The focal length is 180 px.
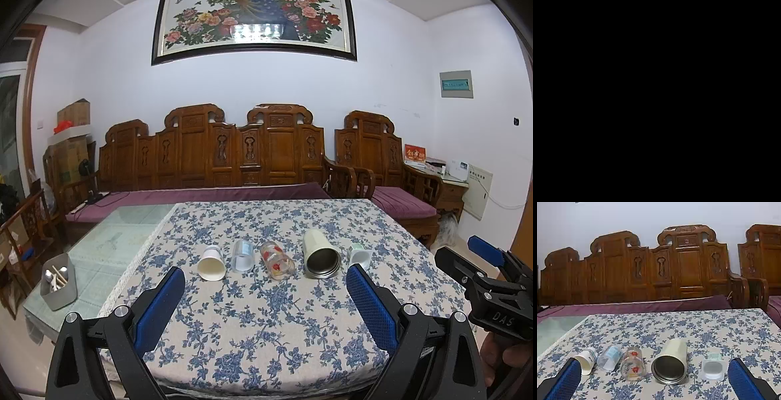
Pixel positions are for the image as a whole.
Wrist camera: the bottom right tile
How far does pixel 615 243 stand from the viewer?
166.8 cm

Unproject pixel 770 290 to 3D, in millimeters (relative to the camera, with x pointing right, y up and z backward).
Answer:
(1000, 102, -1398)

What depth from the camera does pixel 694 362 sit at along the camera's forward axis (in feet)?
1.699

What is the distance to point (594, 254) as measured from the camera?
68.14 inches

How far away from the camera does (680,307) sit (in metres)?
1.360

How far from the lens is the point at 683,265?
1.562 m

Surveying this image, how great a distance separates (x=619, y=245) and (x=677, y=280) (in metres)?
0.654

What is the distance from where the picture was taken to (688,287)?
5.107 ft

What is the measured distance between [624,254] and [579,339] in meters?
1.109

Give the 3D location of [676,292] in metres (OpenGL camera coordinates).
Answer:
(0.155, 0.076, -1.577)

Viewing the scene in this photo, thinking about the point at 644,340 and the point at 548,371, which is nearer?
the point at 548,371

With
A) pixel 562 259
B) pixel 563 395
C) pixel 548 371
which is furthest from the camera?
pixel 562 259

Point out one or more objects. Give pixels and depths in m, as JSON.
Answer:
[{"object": "paper cup", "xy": [587, 362], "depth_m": 0.490}]

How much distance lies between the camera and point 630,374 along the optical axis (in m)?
0.490

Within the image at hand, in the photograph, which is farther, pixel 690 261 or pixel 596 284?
pixel 596 284

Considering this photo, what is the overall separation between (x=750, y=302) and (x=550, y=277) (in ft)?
6.810

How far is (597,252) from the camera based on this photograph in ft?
5.649

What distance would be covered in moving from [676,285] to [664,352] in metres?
1.175
